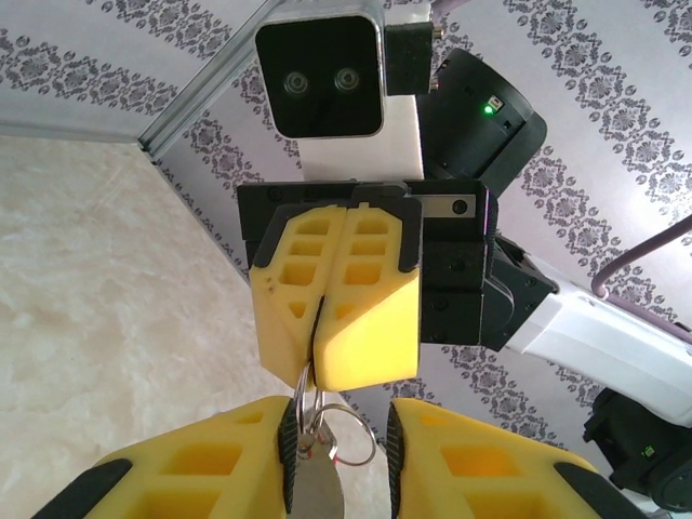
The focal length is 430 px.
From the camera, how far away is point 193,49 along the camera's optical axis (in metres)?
0.65

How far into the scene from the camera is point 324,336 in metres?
0.10

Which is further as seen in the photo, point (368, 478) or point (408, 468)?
point (368, 478)

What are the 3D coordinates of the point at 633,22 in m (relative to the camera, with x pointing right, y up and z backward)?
(0.417, 0.341, -0.596)

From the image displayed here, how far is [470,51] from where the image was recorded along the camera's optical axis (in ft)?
2.12

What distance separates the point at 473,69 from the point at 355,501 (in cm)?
56.1

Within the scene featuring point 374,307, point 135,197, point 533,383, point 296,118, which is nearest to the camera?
point 374,307

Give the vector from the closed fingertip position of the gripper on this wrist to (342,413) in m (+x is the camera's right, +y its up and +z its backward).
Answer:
(0.005, -0.212, -0.601)

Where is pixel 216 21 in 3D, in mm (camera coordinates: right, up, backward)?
(-183, 363, -632)

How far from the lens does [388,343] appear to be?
11.6cm

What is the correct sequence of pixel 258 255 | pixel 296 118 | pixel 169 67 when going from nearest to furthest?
pixel 258 255
pixel 296 118
pixel 169 67

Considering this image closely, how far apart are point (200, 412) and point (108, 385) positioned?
0.11 meters

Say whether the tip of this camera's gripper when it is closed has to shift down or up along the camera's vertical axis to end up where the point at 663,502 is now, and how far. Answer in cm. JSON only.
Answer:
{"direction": "down", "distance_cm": 15.2}

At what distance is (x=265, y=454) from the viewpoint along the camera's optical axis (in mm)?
66

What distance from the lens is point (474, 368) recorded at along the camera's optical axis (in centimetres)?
75.6

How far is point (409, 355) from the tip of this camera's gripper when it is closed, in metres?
0.04

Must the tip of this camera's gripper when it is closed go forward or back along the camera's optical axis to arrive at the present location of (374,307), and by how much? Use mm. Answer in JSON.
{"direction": "forward", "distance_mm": 17}

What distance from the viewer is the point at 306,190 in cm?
17.2

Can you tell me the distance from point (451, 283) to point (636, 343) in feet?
0.66

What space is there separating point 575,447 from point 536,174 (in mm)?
487

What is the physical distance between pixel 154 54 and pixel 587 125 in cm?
64.7

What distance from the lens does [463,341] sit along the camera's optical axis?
0.590 feet

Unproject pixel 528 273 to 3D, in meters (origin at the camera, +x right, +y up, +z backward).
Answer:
(0.116, -0.006, -0.260)

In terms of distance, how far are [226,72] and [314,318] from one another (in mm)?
717

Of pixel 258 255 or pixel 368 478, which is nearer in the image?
pixel 258 255

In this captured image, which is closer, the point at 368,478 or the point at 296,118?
the point at 296,118

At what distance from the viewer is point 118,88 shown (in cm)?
61.0
